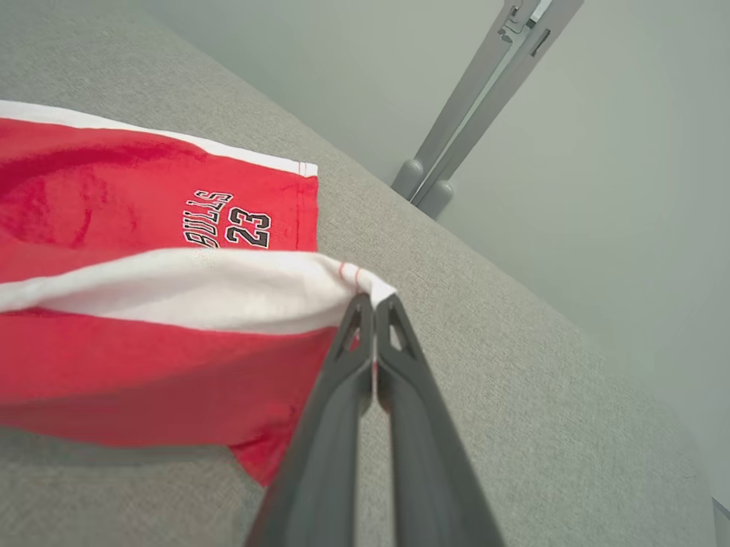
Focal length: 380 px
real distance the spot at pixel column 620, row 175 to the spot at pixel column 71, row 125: 64 centimeters
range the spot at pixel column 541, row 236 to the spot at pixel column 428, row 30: 38 centimeters
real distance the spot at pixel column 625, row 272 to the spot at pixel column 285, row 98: 68 centimeters
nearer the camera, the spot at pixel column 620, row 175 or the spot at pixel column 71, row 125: the spot at pixel column 71, row 125
